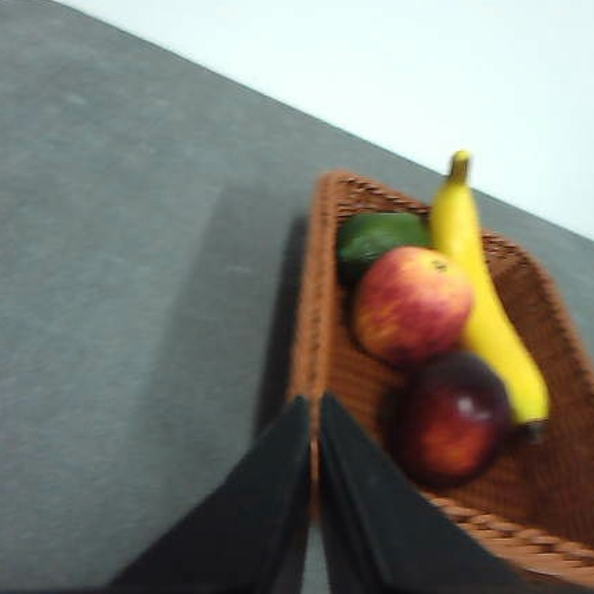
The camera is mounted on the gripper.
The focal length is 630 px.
With image x growing to the right, if the target is the yellow banana and the gripper is at the green fruit at pixel <367, 234>, is the error (target x minus gripper x) positive or negative?
positive
If the yellow banana were pushed directly toward the centre of the photo, which way would it move in the image, right or left?
left
Compared with the right side of the image, does the left side show more or less of the wicker basket at pixel <568, 507>?
less
Assuming x increases rightward, does the wicker basket at pixel <568, 507> have a larger x-coordinate than the image's centre pixel?
yes
